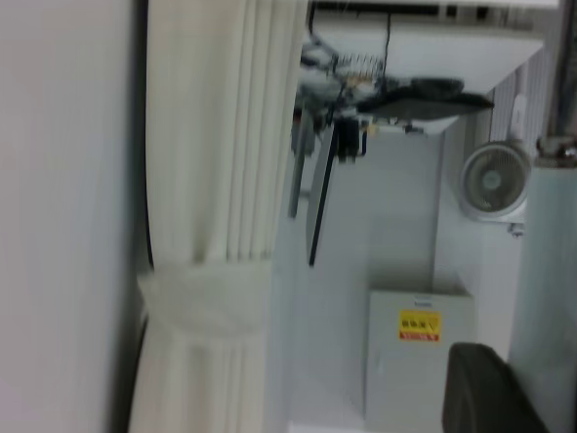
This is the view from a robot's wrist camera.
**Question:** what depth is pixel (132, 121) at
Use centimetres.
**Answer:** Roughly 73cm.

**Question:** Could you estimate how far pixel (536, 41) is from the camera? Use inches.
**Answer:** Roughly 41in.

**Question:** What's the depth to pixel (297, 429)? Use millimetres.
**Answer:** Roughly 3307mm.

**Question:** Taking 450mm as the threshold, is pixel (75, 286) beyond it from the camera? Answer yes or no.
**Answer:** Yes.

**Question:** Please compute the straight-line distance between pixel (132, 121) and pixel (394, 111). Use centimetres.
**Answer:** Roughly 120cm.

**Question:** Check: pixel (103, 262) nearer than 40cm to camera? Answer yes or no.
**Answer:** No.

